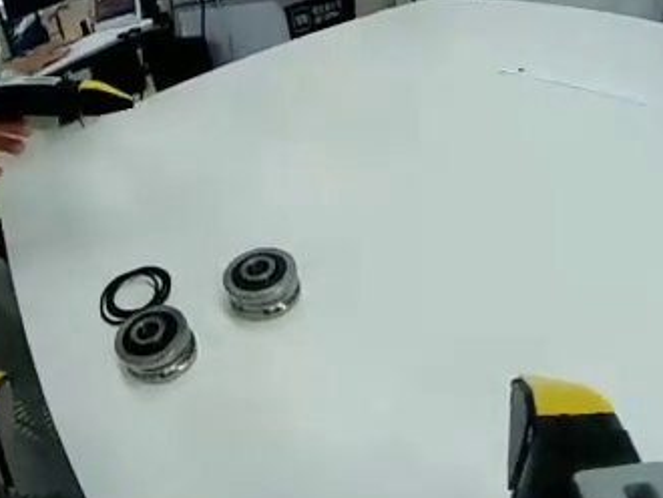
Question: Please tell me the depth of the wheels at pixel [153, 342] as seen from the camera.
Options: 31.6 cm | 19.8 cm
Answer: 19.8 cm

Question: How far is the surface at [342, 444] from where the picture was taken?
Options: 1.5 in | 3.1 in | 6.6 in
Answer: 6.6 in

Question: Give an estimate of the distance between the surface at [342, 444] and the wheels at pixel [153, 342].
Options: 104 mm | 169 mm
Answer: 104 mm

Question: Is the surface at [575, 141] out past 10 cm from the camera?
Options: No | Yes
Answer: Yes

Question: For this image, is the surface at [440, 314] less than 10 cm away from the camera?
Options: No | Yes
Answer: No

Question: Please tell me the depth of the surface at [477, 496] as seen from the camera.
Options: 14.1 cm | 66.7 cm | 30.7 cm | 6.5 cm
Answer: 14.1 cm

